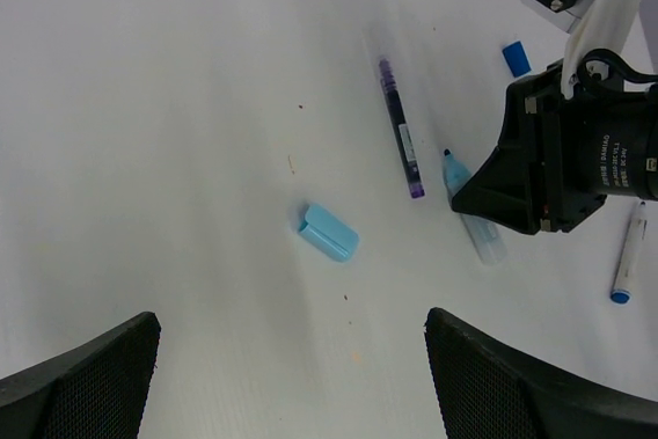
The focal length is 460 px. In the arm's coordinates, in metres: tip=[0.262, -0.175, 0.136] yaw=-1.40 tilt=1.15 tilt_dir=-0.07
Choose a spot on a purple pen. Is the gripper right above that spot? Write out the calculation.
Purple pen: pixel (386, 73)
Going straight down, the gripper lands at: (187, 339)
Error right in the image ~ 0.144 m
Error up in the image ~ 0.210 m
Image right, in the arm's axes = (cos(yaw), sin(yaw)) = (cos(-1.40), sin(-1.40)) = (0.170, -0.985)
Image up, in the arm's axes = (-sin(yaw), cos(yaw)) = (0.985, 0.170)
Move = error right * image right + error up * image up = 0.144 * (0.170, -0.985) + 0.210 * (0.985, 0.170) = (0.231, -0.106) m
Target = tip + move = (0.262, -0.175) + (0.231, -0.106) = (0.493, -0.281) m
Length of the move = sqrt(0.231**2 + (-0.106)**2) = 0.254 m
Lined up (within 0.02 m)? 0.254 >= 0.02, so no
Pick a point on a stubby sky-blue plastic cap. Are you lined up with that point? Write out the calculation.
Stubby sky-blue plastic cap: pixel (322, 227)
Going straight down, the gripper lands at: (187, 339)
Error right in the image ~ 0.079 m
Error up in the image ~ 0.073 m
Image right, in the arm's axes = (cos(yaw), sin(yaw)) = (cos(-1.40), sin(-1.40)) = (0.170, -0.985)
Image up, in the arm's axes = (-sin(yaw), cos(yaw)) = (0.985, 0.170)
Move = error right * image right + error up * image up = 0.079 * (0.170, -0.985) + 0.073 * (0.985, 0.170) = (0.085, -0.065) m
Target = tip + move = (0.262, -0.175) + (0.085, -0.065) = (0.347, -0.240) m
Length of the move = sqrt(0.085**2 + (-0.065)**2) = 0.107 m
Lined up (within 0.02 m)? 0.107 >= 0.02, so no
